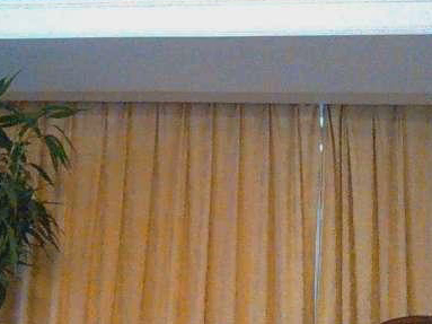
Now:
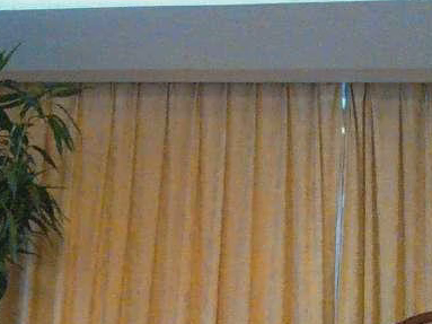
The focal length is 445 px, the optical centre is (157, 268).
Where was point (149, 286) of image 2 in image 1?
[140, 294]
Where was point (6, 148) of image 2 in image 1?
[5, 166]
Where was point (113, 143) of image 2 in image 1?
[105, 160]
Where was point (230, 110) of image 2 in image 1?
[216, 129]
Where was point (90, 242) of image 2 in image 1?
[84, 253]
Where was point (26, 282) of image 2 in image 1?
[22, 292]
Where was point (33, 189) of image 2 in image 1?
[31, 204]
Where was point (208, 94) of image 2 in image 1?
[194, 114]
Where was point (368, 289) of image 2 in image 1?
[345, 297]
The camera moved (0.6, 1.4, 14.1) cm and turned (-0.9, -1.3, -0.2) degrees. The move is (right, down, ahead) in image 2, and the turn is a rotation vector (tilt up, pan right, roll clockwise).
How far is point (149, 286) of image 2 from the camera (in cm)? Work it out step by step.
Match in image 1: (140, 294)
Lens distortion: small
Without the rotation = (140, 294) rotated by (0.9, 1.3, 0.2) degrees = (150, 287)
Disparity in x = 150 - 149 = 1 px, too small to triangulate
Estimated depth: about 252.0 cm
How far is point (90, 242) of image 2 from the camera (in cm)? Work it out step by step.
Match in image 1: (84, 253)
Lens distortion: small
Without the rotation = (84, 253) rotated by (0.9, 1.3, 0.2) degrees = (94, 246)
Disparity in x = 94 - 90 = 4 px, too small to triangulate
Estimated depth: about 258.3 cm
